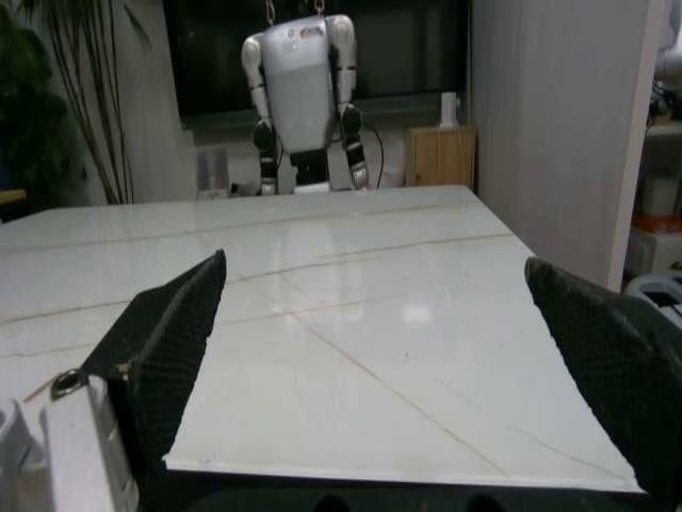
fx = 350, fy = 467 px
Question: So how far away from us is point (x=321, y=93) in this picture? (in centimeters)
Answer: around 102.2 cm

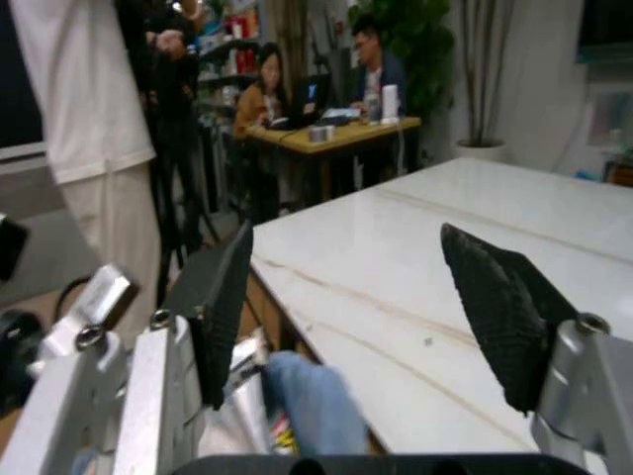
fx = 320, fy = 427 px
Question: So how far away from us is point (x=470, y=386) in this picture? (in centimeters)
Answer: around 34.8 cm

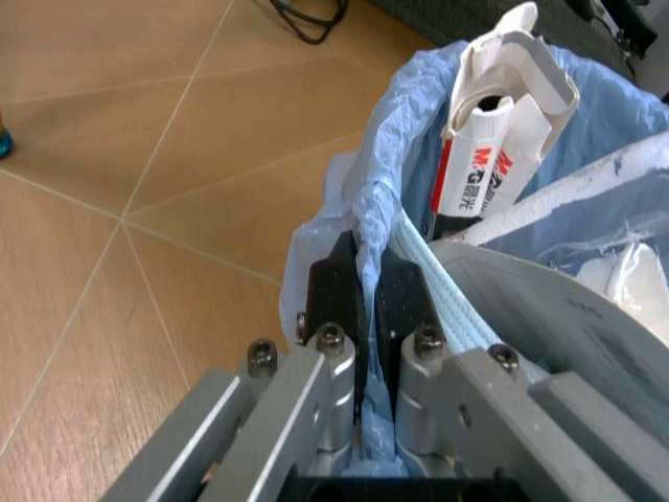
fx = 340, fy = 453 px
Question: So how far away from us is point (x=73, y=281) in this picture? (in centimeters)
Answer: around 32.2 cm

